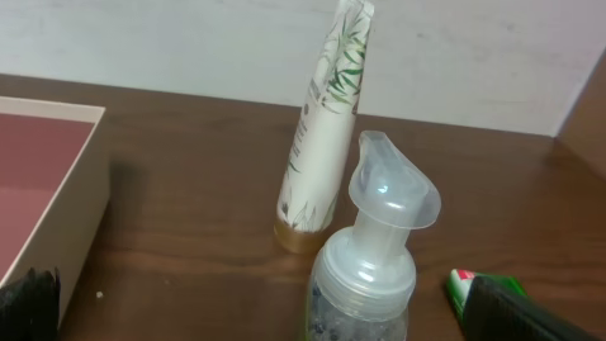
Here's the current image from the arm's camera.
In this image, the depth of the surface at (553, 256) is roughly 431mm.
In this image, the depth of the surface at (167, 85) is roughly 582mm.
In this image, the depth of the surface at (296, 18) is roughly 554mm.
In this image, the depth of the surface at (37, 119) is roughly 311mm.
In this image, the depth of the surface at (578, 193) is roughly 558mm.
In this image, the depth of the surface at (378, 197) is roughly 157mm.
